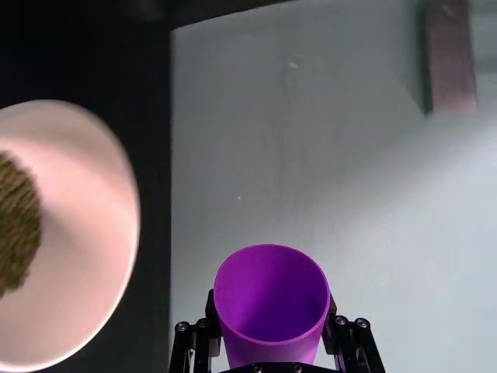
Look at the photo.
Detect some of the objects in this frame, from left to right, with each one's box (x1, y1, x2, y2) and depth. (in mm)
pink bowl: [0, 101, 140, 372], 209 mm
brown rectangular block: [426, 0, 478, 112], 659 mm

